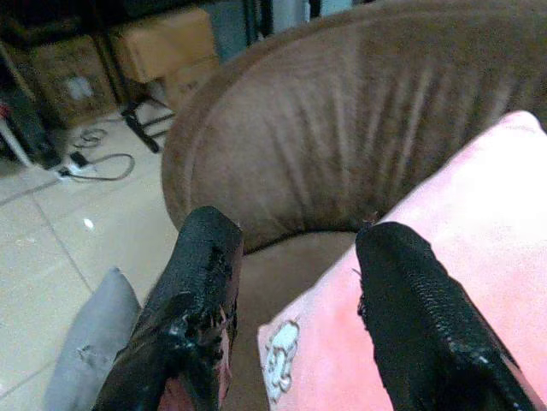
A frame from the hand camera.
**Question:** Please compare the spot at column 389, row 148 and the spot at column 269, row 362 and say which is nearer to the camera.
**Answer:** That's the spot at column 269, row 362.

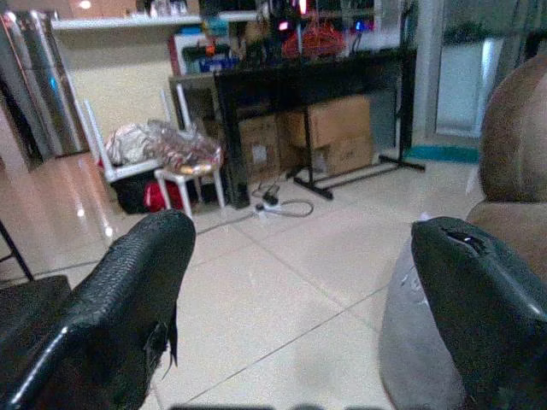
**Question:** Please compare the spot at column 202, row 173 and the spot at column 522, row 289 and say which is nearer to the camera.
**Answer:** That's the spot at column 522, row 289.

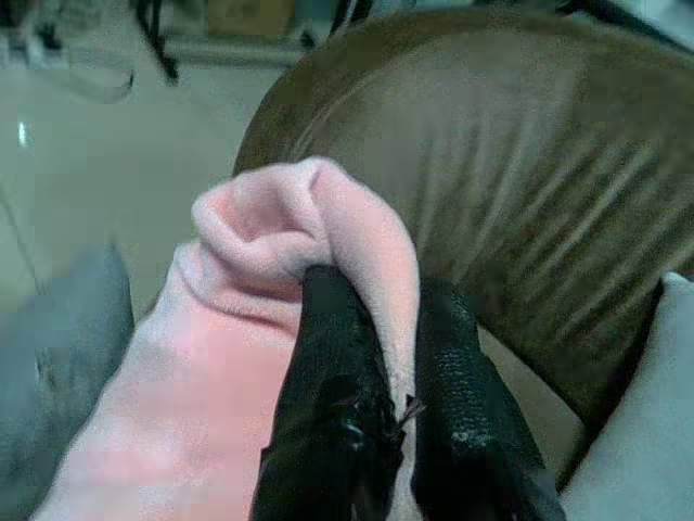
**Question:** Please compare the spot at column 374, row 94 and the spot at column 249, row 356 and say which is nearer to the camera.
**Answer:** That's the spot at column 249, row 356.

